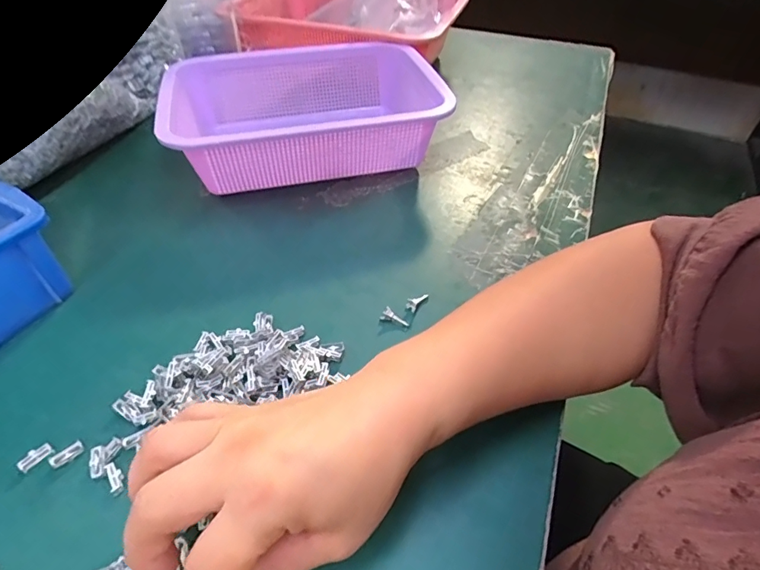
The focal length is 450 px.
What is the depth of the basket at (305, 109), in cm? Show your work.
Edge pixels: (154, 134), (454, 96)
True span ≈ 31.2 cm
Apparent span = √((454 - 154)² + (134 - 96)²) = 302 px
Depth = focal length · true span / apparent span = 450 · 31.2 / 302 = 46.5 cm
